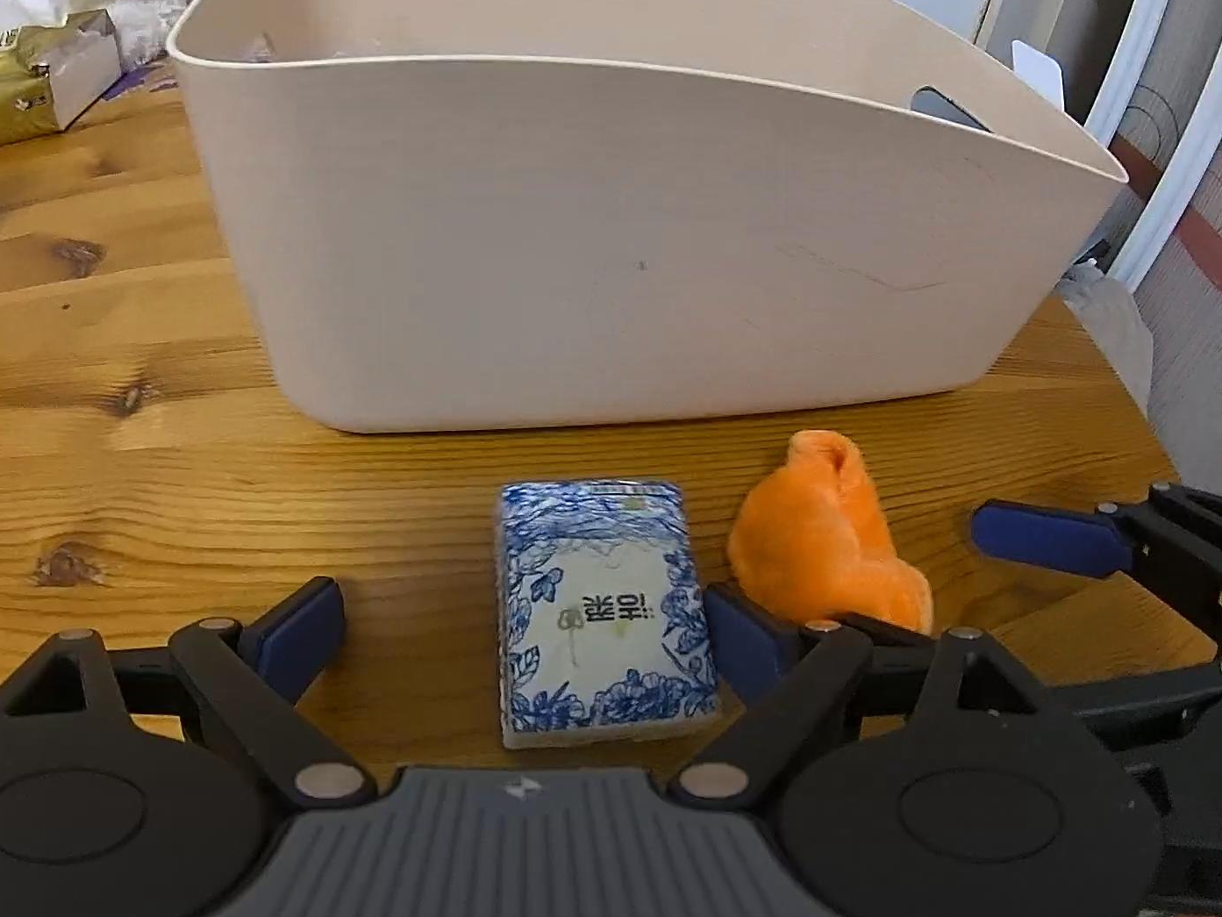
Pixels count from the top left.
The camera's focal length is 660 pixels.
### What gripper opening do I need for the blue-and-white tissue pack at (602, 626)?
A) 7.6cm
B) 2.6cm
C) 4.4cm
C)

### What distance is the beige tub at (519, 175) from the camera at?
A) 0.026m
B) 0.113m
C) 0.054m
B)

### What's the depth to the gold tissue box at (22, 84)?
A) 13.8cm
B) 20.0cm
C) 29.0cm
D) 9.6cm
C)

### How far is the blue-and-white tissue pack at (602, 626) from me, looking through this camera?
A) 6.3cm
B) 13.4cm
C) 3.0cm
B)

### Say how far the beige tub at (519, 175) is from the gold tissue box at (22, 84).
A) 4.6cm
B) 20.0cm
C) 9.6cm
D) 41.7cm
D)

